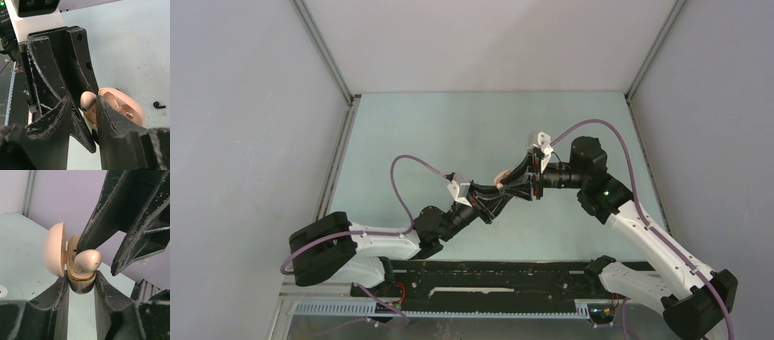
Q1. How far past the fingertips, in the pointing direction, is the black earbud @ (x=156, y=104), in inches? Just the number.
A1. 5.3

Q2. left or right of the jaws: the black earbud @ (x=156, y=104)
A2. right

